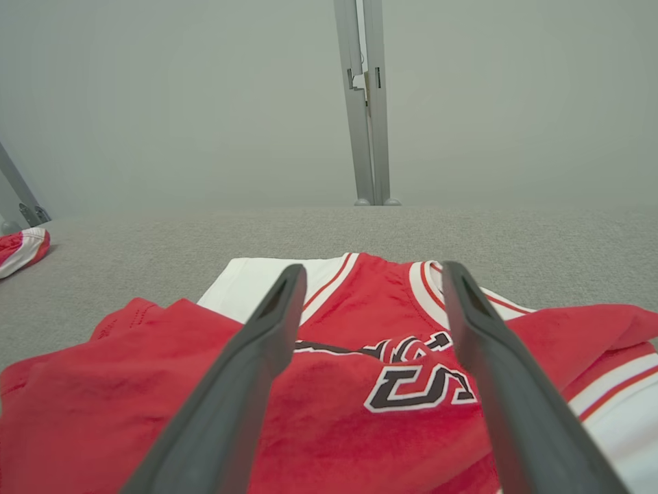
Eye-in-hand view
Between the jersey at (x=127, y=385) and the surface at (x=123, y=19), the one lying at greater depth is the surface at (x=123, y=19).
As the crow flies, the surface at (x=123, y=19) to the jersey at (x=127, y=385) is seventy-eight centimetres.
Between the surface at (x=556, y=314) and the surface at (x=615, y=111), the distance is fifty-seven centimetres.
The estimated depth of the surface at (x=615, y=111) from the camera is fifty-three centimetres.
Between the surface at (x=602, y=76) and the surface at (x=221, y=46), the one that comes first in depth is the surface at (x=602, y=76).
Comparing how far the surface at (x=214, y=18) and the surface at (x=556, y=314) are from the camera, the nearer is the surface at (x=556, y=314).
